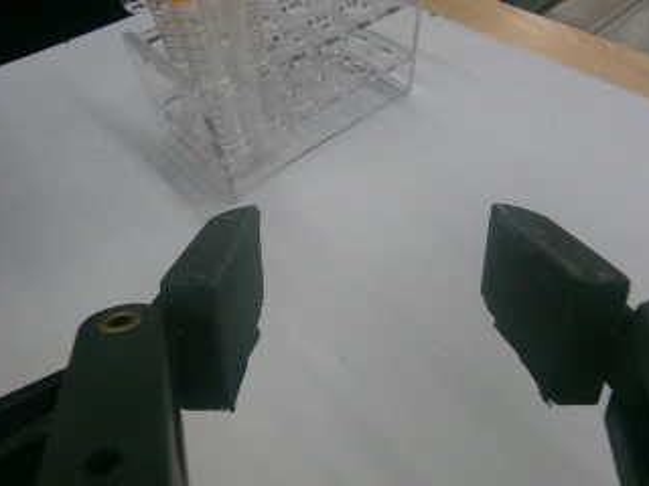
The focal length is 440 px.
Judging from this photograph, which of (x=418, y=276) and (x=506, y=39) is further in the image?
(x=506, y=39)

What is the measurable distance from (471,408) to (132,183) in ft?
0.744

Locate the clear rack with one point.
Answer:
[268, 92]

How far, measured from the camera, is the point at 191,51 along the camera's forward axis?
7.79 inches

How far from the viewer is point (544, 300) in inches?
3.13

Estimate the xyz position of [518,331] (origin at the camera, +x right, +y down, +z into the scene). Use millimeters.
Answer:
(39, 18, 88)

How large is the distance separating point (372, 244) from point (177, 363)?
0.170 m

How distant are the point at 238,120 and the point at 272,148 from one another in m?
0.034

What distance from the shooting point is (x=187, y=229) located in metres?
0.248

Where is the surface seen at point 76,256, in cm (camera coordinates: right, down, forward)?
(-13.3, 0.7, 24.2)

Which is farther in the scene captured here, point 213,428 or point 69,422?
point 213,428

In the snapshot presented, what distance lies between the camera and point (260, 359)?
20.0 cm

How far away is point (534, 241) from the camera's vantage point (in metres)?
0.083

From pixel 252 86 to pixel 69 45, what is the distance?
0.254 meters

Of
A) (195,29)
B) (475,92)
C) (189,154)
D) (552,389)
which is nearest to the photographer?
(552,389)

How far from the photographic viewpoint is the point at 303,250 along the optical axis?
236mm

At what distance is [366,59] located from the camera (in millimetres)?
282

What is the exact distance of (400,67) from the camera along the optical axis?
32.3 cm
